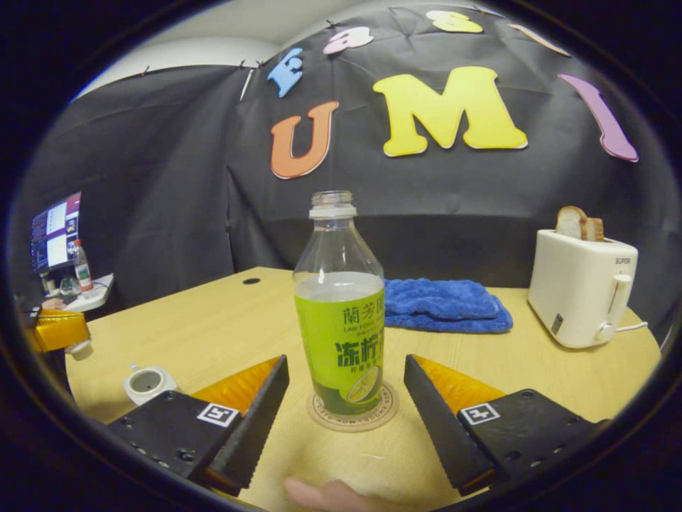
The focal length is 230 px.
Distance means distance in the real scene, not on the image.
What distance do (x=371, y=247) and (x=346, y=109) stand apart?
509 millimetres

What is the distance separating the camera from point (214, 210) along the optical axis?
101.6 centimetres

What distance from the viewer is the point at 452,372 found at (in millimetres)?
103

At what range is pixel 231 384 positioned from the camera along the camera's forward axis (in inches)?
3.76

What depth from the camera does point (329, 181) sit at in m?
0.66

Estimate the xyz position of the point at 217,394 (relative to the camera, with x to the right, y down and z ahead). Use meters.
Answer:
(-0.064, 0.079, 0.082)

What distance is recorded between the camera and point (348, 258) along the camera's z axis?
14.0 centimetres

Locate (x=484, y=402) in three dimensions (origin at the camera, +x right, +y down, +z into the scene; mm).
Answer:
(66, 77, 68)

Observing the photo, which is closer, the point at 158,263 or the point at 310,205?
the point at 310,205

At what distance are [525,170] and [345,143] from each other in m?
0.49

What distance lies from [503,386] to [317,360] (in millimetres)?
214

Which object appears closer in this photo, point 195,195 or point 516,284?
point 516,284

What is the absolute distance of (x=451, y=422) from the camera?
0.06 m

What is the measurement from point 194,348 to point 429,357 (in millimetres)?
355

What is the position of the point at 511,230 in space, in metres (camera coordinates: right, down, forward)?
(0.354, -0.064, 0.377)

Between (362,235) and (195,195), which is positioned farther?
(195,195)

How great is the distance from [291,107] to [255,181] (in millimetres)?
398

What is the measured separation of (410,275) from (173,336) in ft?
1.84

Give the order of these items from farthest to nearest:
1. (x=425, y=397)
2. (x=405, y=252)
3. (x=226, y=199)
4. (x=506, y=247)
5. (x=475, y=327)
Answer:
(x=226, y=199)
(x=405, y=252)
(x=506, y=247)
(x=475, y=327)
(x=425, y=397)

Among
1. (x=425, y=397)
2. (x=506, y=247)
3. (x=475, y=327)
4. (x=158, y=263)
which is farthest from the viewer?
(x=158, y=263)

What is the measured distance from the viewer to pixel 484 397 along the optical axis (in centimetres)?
7.2

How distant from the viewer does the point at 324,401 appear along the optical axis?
158mm

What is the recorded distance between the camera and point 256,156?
882mm
